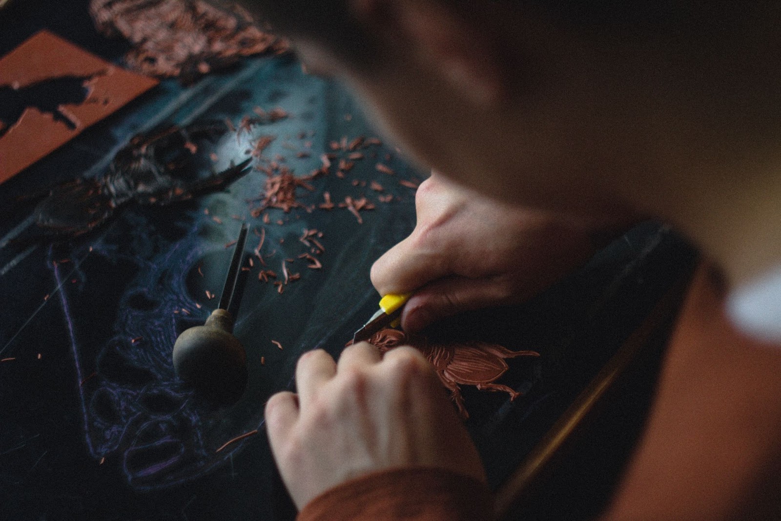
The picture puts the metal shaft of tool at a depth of 35.7 cm.
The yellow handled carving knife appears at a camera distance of 32.1 cm.
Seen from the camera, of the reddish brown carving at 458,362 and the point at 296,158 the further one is the point at 296,158.
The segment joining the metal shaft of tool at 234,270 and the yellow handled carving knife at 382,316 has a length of 9.2 cm.
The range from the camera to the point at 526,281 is 31.4 cm.
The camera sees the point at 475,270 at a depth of 31.5 cm.
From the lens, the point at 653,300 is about 33.0 cm away.
